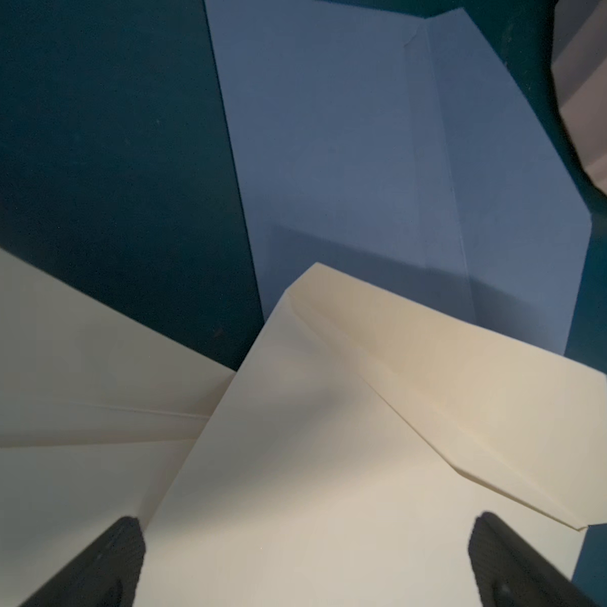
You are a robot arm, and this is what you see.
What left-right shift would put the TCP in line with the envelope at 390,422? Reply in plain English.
The lateral offset of the envelope at 390,422 from the gripper fingertips is 3.6 cm right.
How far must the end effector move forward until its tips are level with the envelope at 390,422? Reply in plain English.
The forward offset of the envelope at 390,422 from the gripper's fingertips along the tool axis is 4.9 cm.
